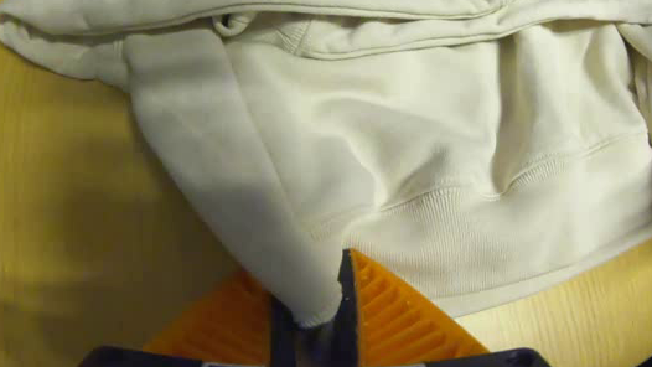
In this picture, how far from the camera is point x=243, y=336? Around 9.5 centimeters
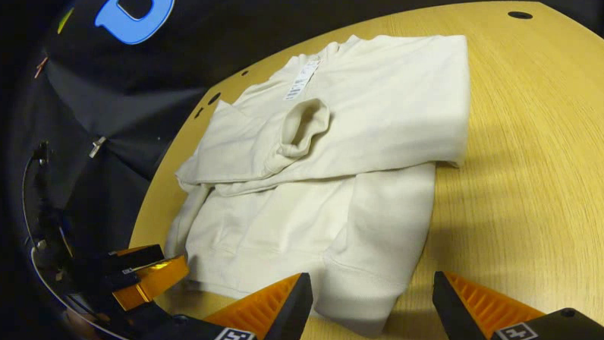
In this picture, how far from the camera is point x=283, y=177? Around 26.8 centimeters
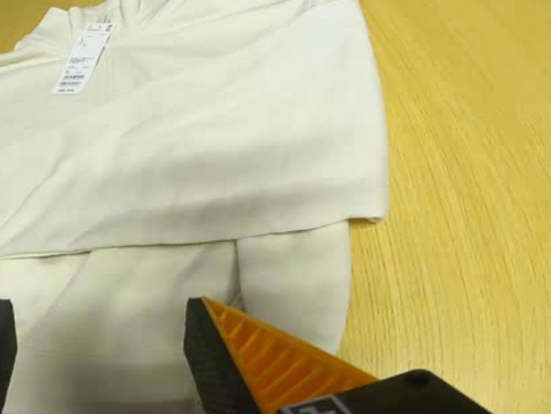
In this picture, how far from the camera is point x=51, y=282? Around 25.7 centimeters
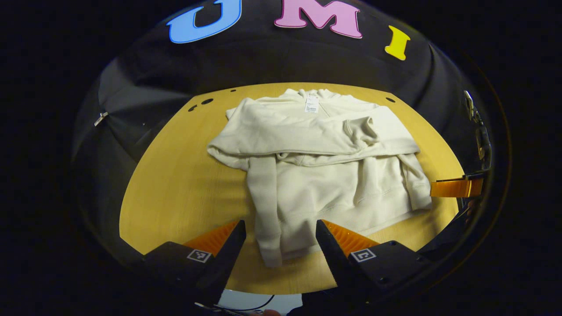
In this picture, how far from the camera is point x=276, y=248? Around 13.9 centimeters
